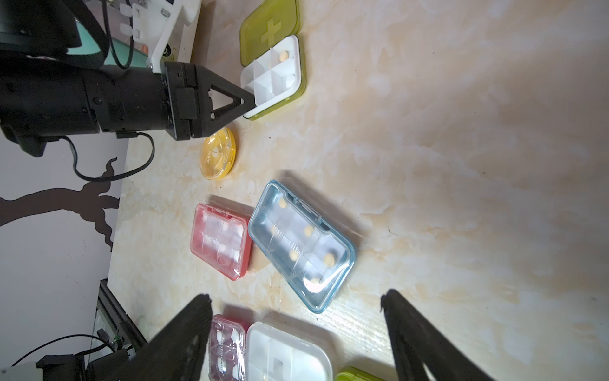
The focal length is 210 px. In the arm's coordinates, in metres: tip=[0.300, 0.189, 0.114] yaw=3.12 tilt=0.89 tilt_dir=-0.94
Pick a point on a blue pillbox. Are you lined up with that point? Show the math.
Blue pillbox: at (301, 244)
Where the gripper would land if lowered vertically: (376, 273)
Gap right in the image: about -0.063 m
Gap up in the image: about 0.022 m
Image right, in the arm's axes = (cos(yaw), sin(yaw)) = (cos(3.12), sin(3.12)) = (-1.000, 0.022)
Image up, in the arm's axes = (-sin(yaw), cos(yaw)) = (-0.022, -1.000)
Move = gap right * image right + gap up * image up = -0.063 * (-1.000, 0.022) + 0.022 * (-0.022, -1.000) = (0.063, -0.023) m
Goal = tip + move = (0.300, 0.189) + (0.063, -0.023) = (0.363, 0.166) m
Distance to move = sqrt(0.063^2 + (-0.023)^2) = 0.067 m
Lined up (within 0.02 m)? 0.067 >= 0.02, so no
